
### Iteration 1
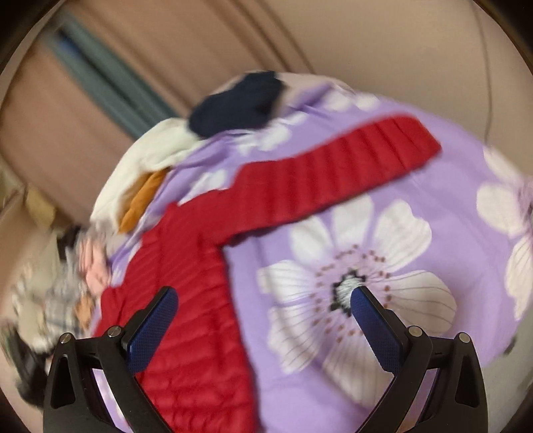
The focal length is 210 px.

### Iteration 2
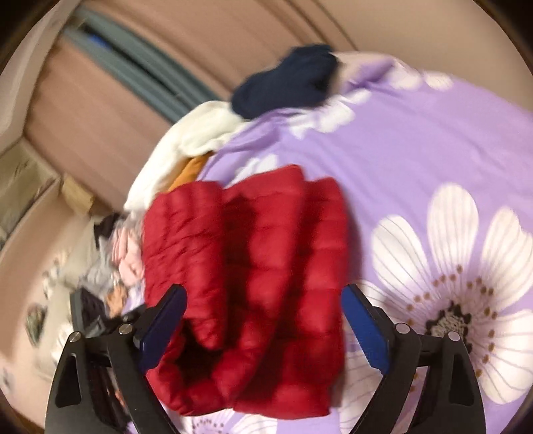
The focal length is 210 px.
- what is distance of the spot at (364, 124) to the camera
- 10 inches.
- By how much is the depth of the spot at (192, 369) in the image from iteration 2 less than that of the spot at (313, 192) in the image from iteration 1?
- 5 inches.
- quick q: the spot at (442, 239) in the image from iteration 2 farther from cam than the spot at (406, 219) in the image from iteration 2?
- No.
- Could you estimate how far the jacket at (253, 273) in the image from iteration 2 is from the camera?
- 6 inches.
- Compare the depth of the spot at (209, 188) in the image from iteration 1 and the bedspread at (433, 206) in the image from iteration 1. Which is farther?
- The spot at (209, 188) in the image from iteration 1.
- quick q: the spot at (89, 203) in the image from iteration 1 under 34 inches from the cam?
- No.
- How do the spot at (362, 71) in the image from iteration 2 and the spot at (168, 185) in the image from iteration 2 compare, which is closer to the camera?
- The spot at (362, 71) in the image from iteration 2.
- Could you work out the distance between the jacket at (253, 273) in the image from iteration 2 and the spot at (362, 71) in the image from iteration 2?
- 17 inches.
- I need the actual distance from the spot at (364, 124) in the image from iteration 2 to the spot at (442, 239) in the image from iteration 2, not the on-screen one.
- 9 inches.
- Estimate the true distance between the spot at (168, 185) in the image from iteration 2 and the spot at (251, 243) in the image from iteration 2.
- 22 inches.
